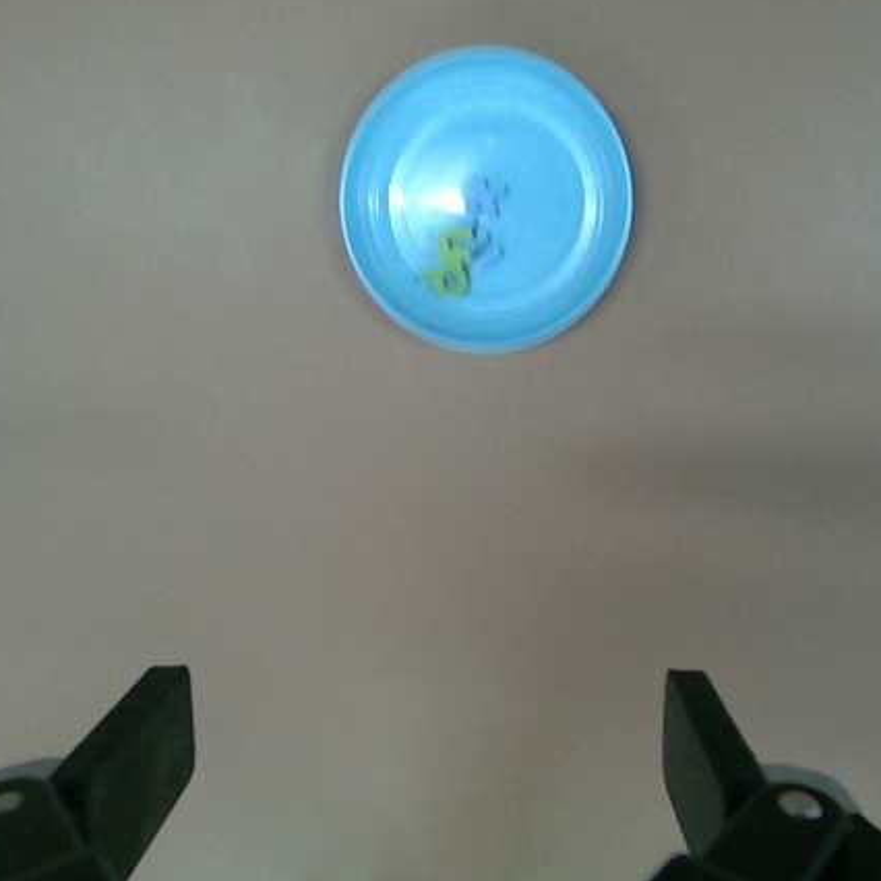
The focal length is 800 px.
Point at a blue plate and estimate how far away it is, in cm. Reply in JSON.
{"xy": [575, 135], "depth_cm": 54.6}
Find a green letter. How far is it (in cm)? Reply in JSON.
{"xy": [453, 265], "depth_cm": 57.1}
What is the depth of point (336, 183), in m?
0.571
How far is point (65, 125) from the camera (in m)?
0.574
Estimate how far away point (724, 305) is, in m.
0.573
